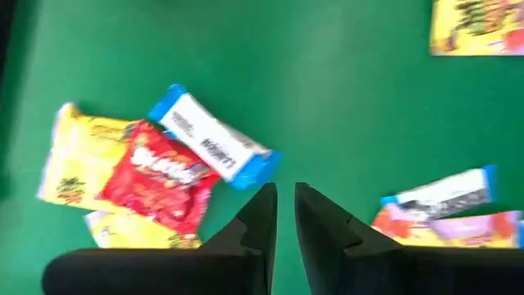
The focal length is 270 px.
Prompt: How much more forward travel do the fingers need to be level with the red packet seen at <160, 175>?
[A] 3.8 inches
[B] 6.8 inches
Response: [A] 3.8 inches

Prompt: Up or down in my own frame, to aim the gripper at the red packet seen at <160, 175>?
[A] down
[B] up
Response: [A] down

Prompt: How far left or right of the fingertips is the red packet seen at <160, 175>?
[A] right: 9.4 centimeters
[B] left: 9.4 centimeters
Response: [B] left: 9.4 centimeters

